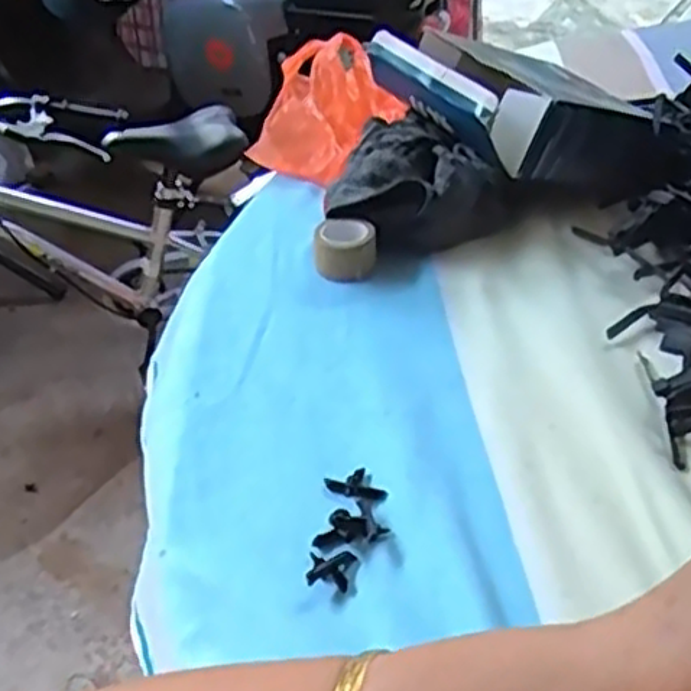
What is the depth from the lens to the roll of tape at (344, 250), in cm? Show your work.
Opposite edges: (313, 250), (376, 250)
Actual size parallel to the image plane ≈ 3.8 cm
Apparent size = 376 - 313 = 63 px
Focal length ≈ 900 px
Distance = focal length × actual size / apparent size = 900 × 3.8 / 63 = 54.3 cm
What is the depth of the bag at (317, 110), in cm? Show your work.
Opposite edges: (247, 158), (366, 51)
Actual size parallel to the image plane ≈ 12.0 cm
Apparent size = √((366 - 247)² + (158 - 51)²) = 160 px
Distance = focal length × actual size / apparent size = 900 × 12.0 / 160 = 67.5 cm
